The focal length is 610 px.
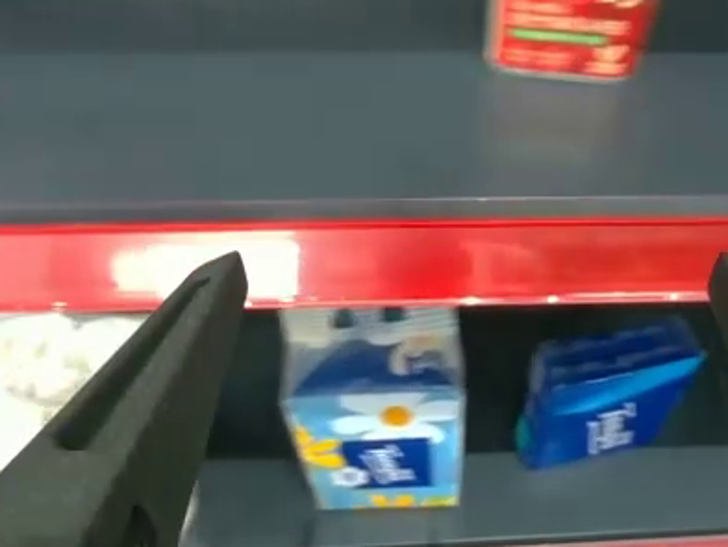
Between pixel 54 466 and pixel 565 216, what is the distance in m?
0.225

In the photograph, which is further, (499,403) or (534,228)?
(499,403)

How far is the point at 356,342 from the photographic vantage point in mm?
454

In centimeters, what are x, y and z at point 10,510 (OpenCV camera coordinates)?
(-3.9, 2.7, 7.2)

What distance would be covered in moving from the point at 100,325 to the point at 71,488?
51.8 centimetres

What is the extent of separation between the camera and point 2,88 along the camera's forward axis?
35.9 cm

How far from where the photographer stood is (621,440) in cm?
54.9

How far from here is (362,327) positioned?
17.84 inches

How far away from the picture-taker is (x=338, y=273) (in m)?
0.272

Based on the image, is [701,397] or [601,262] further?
[701,397]

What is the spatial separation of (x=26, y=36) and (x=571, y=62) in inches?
13.19

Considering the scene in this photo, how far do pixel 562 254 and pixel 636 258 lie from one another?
0.107 ft

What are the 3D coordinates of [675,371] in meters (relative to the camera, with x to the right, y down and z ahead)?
(0.254, 0.080, 0.472)

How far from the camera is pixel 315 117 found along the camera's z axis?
31.8 cm

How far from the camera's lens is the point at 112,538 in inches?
2.91

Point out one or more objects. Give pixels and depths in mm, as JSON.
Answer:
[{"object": "shelf", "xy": [449, 256], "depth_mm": 265}, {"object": "blue pack", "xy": [606, 407], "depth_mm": 493}]

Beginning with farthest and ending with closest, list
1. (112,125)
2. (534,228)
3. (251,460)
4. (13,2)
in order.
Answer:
(251,460) → (13,2) → (112,125) → (534,228)

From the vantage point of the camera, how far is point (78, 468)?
0.077m
